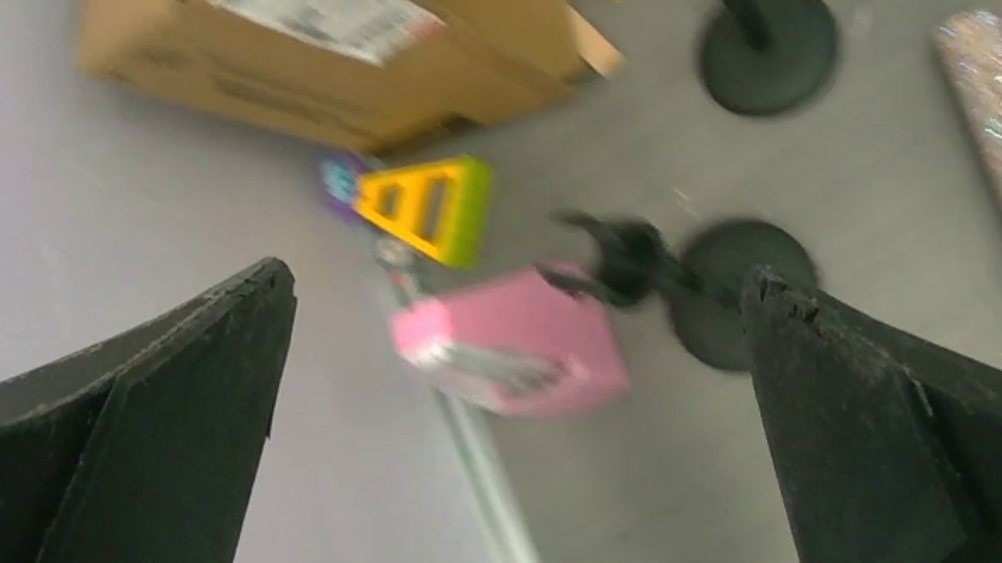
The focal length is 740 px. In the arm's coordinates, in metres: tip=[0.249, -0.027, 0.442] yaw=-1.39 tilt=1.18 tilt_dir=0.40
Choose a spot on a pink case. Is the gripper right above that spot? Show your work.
Pink case: pixel (507, 341)
Going straight down, the gripper lands at: (799, 341)
Offset right in the image ≈ -0.161 m
Offset up in the image ≈ -0.002 m
Image right, in the arm's axes = (cos(yaw), sin(yaw)) = (cos(-1.39), sin(-1.39)) = (0.180, -0.984)
Image up, in the arm's axes = (-sin(yaw), cos(yaw)) = (0.984, 0.180)
Move = offset right × image right + offset up × image up = -0.161 × (0.180, -0.984) + (-0.002) × (0.984, 0.180) = (-0.031, 0.158) m
Goal = tip + move = (0.249, -0.027) + (-0.031, 0.158) = (0.218, 0.131) m
Length of the move = √((-0.031)² + 0.158²) = 0.161 m
Lined up (within 0.02 m)? 0.161 ≥ 0.02, so no
